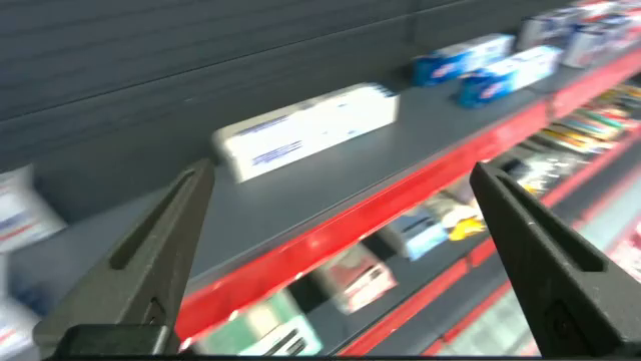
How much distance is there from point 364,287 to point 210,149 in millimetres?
448

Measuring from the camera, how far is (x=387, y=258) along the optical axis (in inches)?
31.42

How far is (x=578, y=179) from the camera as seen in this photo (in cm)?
100.5

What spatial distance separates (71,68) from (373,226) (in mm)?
417

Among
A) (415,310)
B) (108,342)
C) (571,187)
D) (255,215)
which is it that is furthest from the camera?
(571,187)

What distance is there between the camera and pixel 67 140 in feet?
1.417

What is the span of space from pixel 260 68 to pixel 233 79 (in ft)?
0.166

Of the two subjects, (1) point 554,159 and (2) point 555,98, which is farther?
(1) point 554,159

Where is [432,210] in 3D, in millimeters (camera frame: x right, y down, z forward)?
(288, 63, 843)

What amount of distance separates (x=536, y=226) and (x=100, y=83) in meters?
0.510

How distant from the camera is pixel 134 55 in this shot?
0.440 metres

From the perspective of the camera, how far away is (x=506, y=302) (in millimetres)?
1241

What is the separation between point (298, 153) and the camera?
38.9cm

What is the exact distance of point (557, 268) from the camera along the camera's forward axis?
0.267ft

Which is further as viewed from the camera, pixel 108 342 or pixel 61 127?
pixel 61 127

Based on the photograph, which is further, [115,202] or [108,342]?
[115,202]

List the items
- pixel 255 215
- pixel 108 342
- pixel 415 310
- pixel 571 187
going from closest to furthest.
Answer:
pixel 108 342, pixel 255 215, pixel 415 310, pixel 571 187

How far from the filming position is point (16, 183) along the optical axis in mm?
302

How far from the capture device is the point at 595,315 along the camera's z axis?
0.229 ft

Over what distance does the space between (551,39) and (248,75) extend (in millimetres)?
555

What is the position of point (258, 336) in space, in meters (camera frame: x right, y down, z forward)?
(-0.114, 0.285, 0.623)

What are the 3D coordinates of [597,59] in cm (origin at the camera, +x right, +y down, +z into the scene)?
(48.6, -22.0, 57.3)

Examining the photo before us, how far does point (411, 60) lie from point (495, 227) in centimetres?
56.6
